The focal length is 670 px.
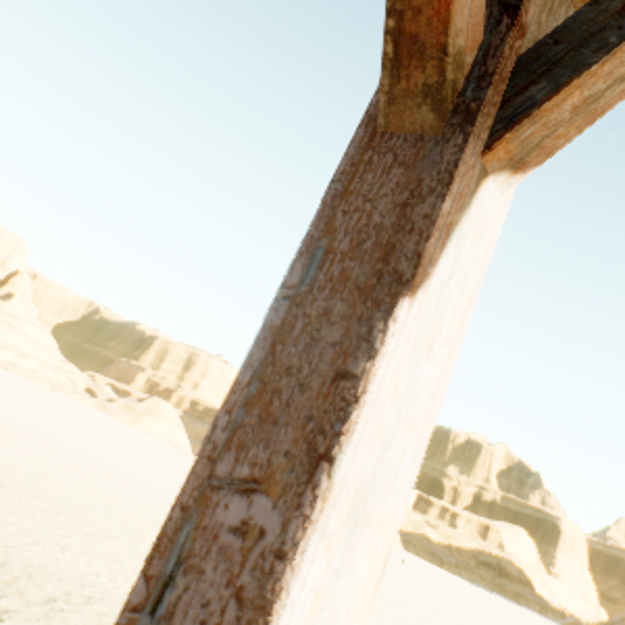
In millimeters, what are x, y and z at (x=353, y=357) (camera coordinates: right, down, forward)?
(48, 41, 738)

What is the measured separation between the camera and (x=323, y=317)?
78 cm

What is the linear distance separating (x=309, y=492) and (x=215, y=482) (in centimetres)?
11

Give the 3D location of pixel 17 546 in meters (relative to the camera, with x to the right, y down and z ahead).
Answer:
(-4.13, 3.17, 11.07)

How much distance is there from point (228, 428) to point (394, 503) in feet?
0.67

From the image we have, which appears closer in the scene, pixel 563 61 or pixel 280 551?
pixel 280 551

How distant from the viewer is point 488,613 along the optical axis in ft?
165

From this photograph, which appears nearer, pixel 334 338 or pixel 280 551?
pixel 280 551

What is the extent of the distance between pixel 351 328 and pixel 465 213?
0.69 feet

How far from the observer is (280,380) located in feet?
2.54

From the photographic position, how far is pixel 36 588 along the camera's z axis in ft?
31.1

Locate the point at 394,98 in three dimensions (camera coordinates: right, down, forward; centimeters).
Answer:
(11, -28, 84)

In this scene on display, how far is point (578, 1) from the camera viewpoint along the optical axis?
3.21 feet

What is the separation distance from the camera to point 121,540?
15.3 m

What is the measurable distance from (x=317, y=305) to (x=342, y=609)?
307mm

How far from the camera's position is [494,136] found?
81 cm

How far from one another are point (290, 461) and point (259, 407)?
76 millimetres

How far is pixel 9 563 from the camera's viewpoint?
1004cm

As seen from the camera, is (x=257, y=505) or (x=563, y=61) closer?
(x=257, y=505)

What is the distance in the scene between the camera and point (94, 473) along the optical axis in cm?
2529

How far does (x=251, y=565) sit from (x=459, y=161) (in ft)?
1.57
